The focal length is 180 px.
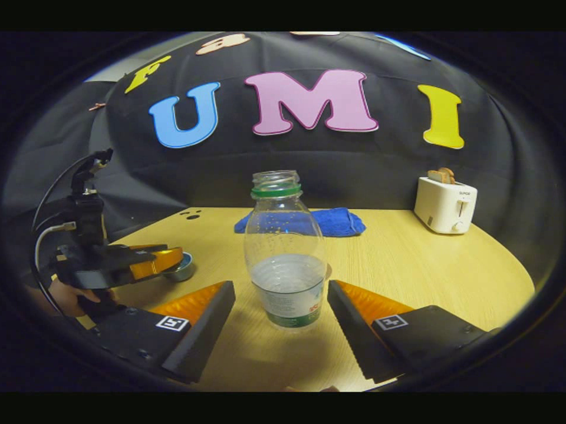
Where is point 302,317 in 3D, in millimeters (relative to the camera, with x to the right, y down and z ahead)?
(20, 119, 148)

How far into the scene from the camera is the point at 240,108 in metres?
0.448

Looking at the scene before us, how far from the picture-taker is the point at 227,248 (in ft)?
1.284

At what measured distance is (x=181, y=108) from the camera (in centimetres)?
41.6

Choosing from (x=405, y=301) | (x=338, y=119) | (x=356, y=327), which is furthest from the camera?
(x=338, y=119)

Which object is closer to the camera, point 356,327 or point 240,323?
point 356,327

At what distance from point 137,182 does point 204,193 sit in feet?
1.017

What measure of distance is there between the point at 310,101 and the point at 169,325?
0.598 m

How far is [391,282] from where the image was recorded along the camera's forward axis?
23.4cm

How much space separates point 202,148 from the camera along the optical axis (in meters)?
0.545

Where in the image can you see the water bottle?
(286, 253)

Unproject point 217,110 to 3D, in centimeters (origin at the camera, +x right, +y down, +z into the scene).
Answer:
(-21.1, -38.8, 45.6)

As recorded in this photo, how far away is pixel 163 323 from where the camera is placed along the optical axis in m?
0.056

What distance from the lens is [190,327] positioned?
63 millimetres

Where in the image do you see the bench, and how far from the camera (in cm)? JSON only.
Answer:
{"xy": [421, 277], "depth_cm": 22.4}

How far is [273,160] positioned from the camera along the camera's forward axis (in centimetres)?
55.7

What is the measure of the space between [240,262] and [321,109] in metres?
0.518

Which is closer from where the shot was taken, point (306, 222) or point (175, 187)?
point (306, 222)

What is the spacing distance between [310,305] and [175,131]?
26.25 inches
